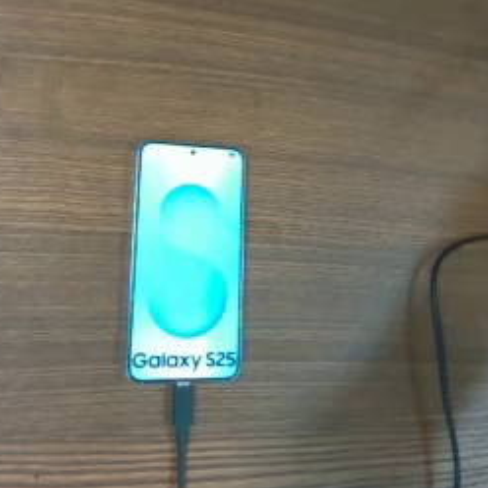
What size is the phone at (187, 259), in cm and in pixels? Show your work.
True size ~ 14.3 cm
Edges: (183, 378), (191, 146)
Apparent size = sqrt((191 - 183)**2 + (378 - 146)**2) = 232 px
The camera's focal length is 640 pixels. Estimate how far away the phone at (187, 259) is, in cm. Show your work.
Distance from the camera = focal length * true size / apparent size = 640 * 14.3 / 232 = 39.4 cm
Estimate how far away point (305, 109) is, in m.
0.454
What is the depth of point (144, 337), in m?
0.383
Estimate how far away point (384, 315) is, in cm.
44.5
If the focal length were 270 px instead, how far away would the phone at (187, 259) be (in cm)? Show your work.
Distance from the camera = focal length * true size / apparent size = 270 * 14.3 / 232 = 16.6 cm
